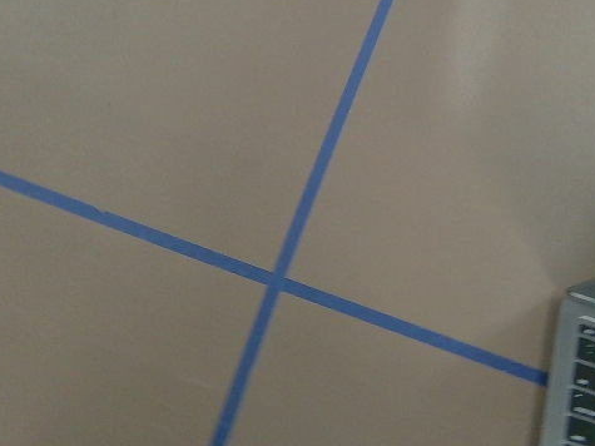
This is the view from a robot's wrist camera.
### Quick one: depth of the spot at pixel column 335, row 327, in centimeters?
40.2 cm.

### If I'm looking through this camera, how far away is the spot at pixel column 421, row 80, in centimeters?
46.9 cm.

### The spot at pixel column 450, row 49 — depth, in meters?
0.481 m.

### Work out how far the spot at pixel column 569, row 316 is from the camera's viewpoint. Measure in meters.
0.409 m.

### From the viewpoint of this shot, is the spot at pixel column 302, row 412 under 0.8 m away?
Yes.

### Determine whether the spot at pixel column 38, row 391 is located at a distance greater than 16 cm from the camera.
Yes.

